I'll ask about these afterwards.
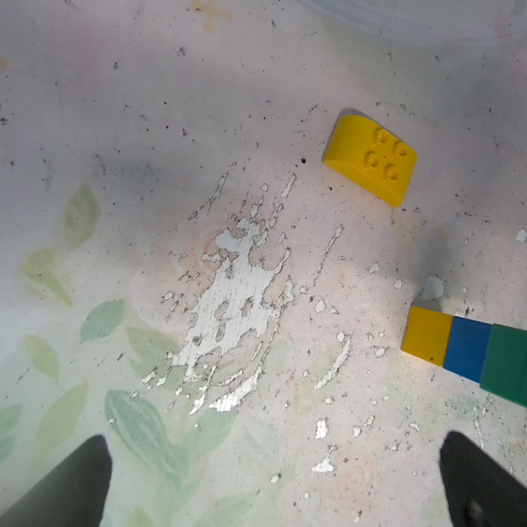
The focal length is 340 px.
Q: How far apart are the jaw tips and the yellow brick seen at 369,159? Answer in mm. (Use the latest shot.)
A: Around 165 mm.
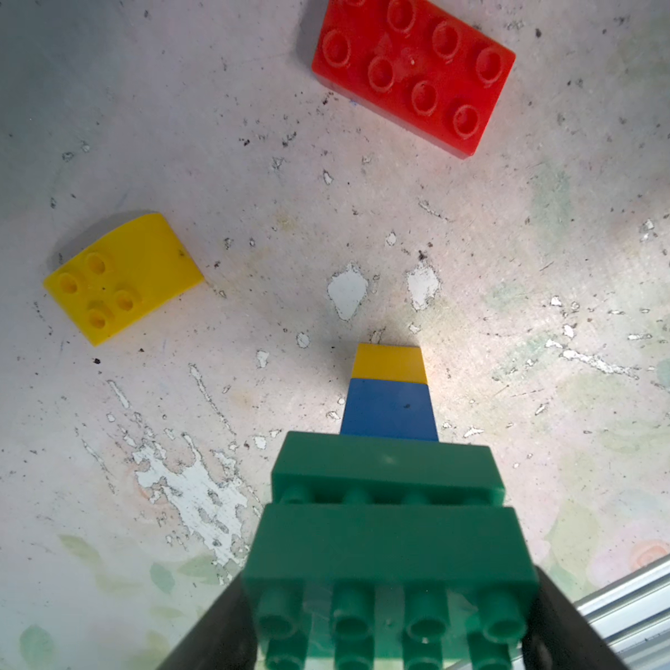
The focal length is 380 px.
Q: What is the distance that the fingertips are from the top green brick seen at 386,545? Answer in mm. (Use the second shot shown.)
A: Around 30 mm.
